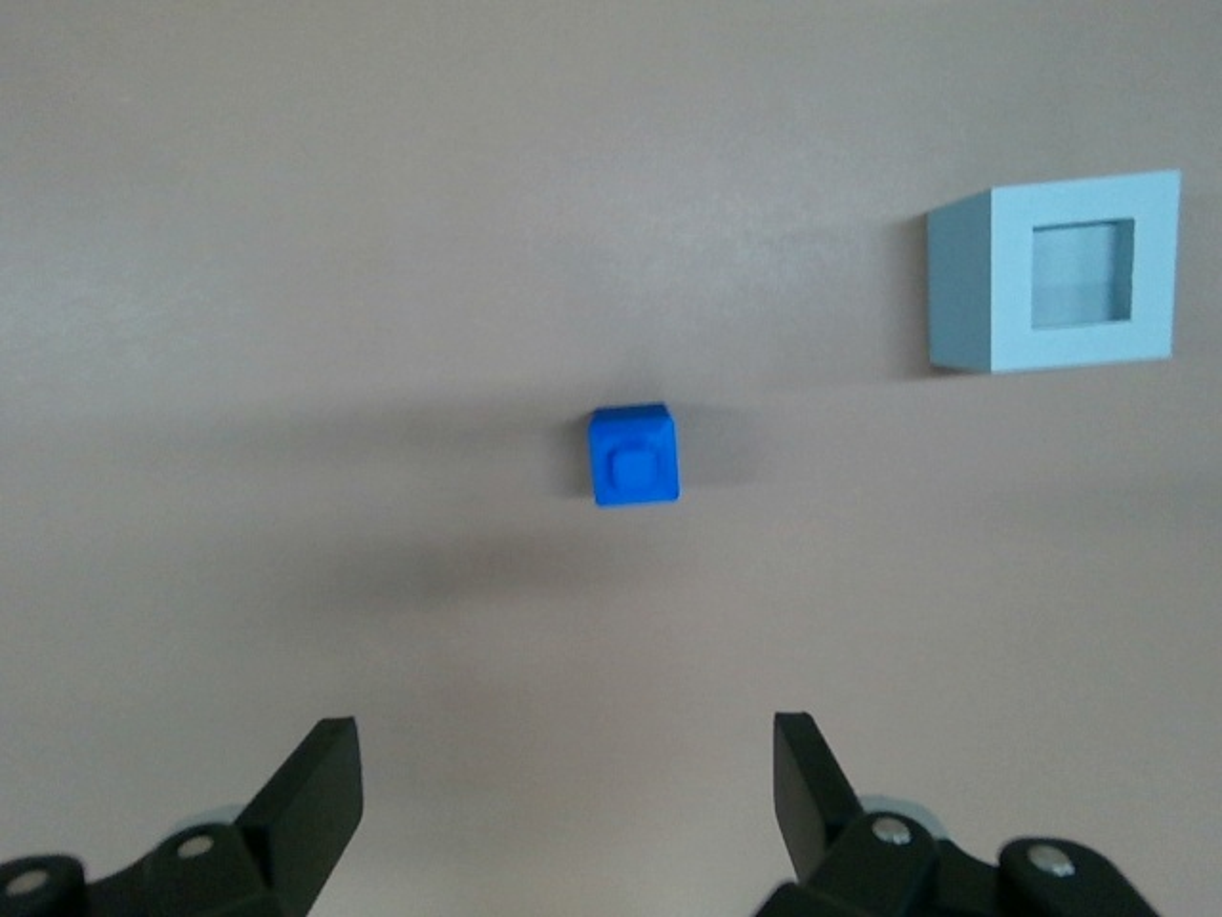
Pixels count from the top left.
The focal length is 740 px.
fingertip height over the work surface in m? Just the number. 0.31
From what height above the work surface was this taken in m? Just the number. 0.46
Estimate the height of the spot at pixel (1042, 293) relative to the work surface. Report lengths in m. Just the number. 0.07
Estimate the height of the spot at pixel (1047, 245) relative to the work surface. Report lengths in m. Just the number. 0.07
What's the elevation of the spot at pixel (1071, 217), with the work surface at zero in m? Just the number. 0.08
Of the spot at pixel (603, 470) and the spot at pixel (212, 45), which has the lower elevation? spot at pixel (212, 45)
